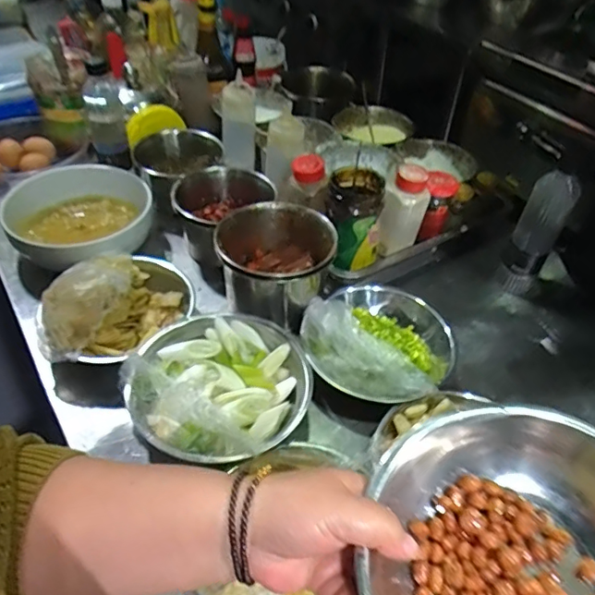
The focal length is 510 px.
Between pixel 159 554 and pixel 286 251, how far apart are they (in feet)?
1.736

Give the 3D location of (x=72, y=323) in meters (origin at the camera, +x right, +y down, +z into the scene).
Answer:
(-0.272, 0.032, 0.621)

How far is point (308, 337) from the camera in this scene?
65.5 centimetres

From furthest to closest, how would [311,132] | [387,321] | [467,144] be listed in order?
[467,144] > [311,132] > [387,321]

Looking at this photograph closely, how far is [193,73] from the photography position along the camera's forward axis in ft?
3.293

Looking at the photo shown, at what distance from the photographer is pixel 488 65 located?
1.752 meters

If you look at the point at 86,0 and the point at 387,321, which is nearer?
the point at 387,321

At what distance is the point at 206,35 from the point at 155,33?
104 mm

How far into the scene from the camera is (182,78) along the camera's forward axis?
3.305ft

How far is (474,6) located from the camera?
1.934 metres

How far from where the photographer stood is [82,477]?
0.308 meters

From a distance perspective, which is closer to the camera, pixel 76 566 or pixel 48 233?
pixel 76 566

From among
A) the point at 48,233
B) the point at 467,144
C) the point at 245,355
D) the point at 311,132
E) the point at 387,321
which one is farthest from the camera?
the point at 467,144

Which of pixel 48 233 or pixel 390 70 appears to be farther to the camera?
pixel 390 70

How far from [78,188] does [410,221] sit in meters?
0.548

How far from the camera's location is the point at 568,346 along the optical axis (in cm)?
73.3

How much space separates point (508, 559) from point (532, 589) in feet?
0.076

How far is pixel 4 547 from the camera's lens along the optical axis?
0.276m

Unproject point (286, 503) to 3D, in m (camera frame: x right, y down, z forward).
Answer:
(-0.006, 0.116, 0.285)

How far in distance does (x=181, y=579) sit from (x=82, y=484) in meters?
0.080

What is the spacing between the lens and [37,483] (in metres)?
0.296

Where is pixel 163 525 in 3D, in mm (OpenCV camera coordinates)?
(-75, 127, 285)

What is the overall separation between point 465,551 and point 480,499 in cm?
3.4
